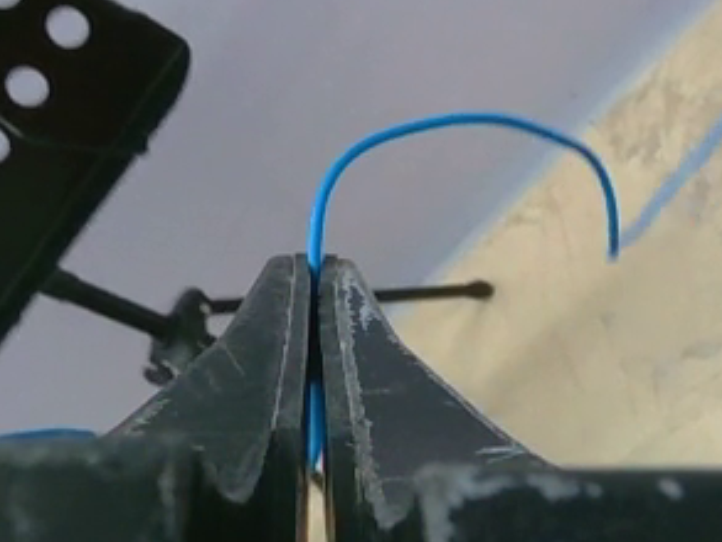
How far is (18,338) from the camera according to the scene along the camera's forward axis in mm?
983

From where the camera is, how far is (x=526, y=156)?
94.0 cm

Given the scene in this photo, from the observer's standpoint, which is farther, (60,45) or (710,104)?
(710,104)

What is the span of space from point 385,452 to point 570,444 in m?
0.739

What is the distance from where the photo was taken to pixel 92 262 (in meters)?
0.935

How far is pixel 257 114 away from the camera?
86.2 cm

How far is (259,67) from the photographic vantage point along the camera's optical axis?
832mm

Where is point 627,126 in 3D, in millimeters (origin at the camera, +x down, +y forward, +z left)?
(-129, 865, -237)

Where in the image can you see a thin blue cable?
[469,119]

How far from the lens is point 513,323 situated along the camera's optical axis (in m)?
0.882

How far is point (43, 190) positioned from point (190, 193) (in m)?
0.336

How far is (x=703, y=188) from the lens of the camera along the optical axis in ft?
2.559

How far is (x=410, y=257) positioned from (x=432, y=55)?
0.232 m

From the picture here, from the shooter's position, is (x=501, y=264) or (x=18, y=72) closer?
(x=18, y=72)

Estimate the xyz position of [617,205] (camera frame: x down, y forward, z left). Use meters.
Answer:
(-0.057, 0.839, -0.219)

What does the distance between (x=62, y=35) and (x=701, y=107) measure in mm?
531

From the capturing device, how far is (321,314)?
0.387 feet

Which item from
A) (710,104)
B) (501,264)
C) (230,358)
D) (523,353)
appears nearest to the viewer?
(230,358)
